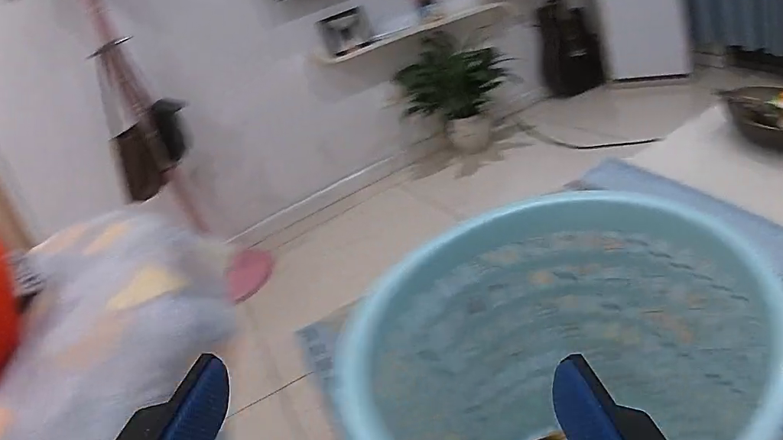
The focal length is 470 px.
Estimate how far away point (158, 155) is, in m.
1.447
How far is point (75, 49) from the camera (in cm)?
138.7
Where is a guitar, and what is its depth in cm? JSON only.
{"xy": [575, 71], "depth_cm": 229.2}
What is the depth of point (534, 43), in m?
2.254
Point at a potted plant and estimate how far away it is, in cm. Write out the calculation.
Pixel: (452, 82)
Opposite edges: (397, 73), (489, 103)
Size in the image = √((489 − 397)² + (103 − 73)²) = 97 px
Physical size ≈ 42.0 cm
Distance = focal length × physical size / size in the image = 470 × 42.0 / 97 = 203.5 cm
